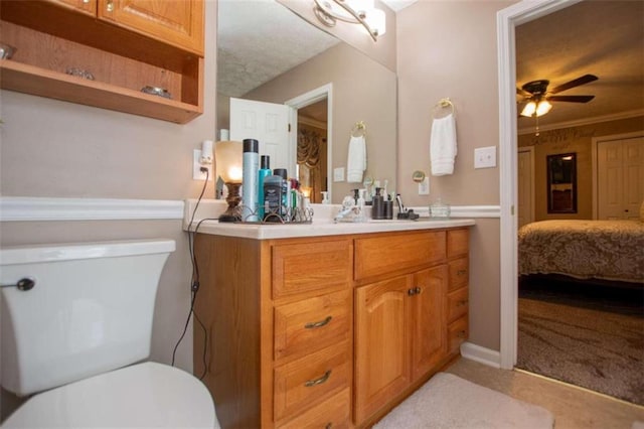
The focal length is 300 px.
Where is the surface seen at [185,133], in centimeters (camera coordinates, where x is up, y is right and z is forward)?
(34, -57, 125)

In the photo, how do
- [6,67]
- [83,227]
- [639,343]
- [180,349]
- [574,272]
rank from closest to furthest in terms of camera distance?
[6,67], [83,227], [180,349], [639,343], [574,272]

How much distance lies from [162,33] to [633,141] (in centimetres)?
651

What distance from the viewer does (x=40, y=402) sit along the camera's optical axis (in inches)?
27.9

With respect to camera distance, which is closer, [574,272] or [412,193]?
[412,193]

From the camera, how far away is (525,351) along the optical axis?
1.86 metres

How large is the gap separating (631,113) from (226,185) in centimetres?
631

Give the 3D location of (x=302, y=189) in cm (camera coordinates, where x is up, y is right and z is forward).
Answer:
(14, -11, 168)

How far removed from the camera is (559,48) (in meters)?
2.87

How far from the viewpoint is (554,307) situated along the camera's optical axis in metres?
2.70

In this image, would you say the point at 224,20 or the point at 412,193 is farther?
the point at 412,193

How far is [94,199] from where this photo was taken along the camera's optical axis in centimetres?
104

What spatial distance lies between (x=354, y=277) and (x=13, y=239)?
42.8 inches

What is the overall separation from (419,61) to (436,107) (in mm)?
391

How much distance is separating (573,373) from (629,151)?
4953 mm

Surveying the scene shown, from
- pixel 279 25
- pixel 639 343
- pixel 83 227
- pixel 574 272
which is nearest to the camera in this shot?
pixel 83 227

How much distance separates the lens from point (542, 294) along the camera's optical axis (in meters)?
3.15

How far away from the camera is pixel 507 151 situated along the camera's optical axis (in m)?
1.70

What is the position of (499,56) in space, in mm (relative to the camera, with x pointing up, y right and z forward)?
(925, 1043, 1739)

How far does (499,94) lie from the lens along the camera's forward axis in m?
1.74

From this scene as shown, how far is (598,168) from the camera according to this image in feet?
16.1

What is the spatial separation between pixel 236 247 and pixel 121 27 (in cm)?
77
